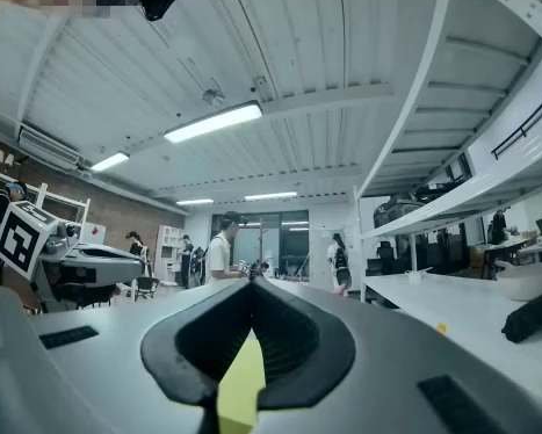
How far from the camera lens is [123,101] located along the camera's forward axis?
55.75 inches

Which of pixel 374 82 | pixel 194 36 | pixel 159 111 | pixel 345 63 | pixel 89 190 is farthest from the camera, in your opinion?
pixel 89 190

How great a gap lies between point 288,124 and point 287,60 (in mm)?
944

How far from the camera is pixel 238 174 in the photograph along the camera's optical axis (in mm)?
3673

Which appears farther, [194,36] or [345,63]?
[345,63]

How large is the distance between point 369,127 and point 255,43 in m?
1.88

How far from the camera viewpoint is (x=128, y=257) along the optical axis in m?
0.21

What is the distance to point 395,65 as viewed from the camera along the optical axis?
1.15 m

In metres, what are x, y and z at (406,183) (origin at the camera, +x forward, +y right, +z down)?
(1.459, 1.301, -0.274)

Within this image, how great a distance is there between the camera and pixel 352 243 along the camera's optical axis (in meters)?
4.53

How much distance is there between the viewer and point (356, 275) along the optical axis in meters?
4.33

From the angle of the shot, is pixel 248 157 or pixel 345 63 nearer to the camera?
pixel 345 63

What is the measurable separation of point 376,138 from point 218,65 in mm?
2441

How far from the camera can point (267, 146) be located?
2.67 meters

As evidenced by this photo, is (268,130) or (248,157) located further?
(248,157)

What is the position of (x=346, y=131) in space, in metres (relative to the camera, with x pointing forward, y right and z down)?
(2.275, 1.119, -1.197)

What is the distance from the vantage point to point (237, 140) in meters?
2.48

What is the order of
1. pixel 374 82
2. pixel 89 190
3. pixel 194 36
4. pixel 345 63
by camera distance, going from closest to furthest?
pixel 194 36 < pixel 345 63 < pixel 374 82 < pixel 89 190

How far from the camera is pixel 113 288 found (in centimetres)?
18.5

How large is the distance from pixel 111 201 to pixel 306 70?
5093mm

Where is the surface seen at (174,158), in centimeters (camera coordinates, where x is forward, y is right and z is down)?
(287.9, -181.2, -107.8)

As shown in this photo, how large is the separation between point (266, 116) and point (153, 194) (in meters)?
4.37

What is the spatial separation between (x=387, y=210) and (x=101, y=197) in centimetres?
550.9
